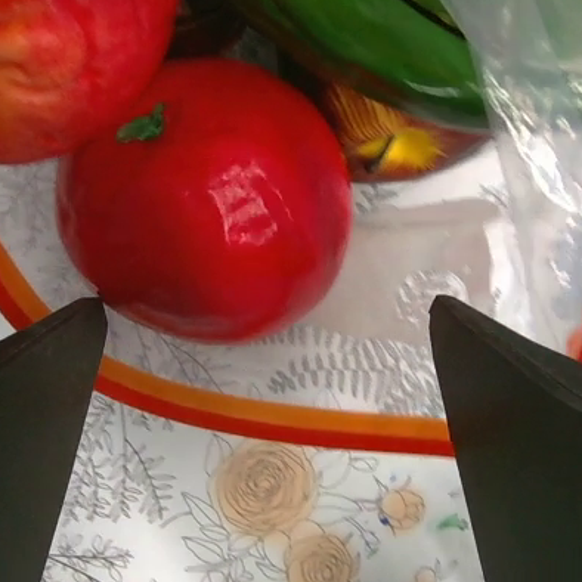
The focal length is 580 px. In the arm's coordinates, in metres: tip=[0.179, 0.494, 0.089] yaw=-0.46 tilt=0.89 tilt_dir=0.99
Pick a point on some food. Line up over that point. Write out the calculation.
Food: at (206, 210)
Where the gripper would land: (265, 310)
Gap right in the image: about -0.016 m
Gap up in the image: about 0.025 m
Image right, in the arm's axes = (cos(yaw), sin(yaw)) = (cos(-0.46), sin(-0.46)) = (0.896, -0.444)
Image up, in the arm's axes = (-sin(yaw), cos(yaw)) = (0.444, 0.896)
Move = gap right * image right + gap up * image up = -0.016 * (0.896, -0.444) + 0.025 * (0.444, 0.896) = (-0.003, 0.030) m
Target = tip + move = (0.179, 0.494) + (-0.003, 0.030) = (0.176, 0.524) m
Length of the move = sqrt((-0.003)^2 + 0.030^2) = 0.030 m
Lined up before moving (within 0.02 m)? 0.030 >= 0.02, so no
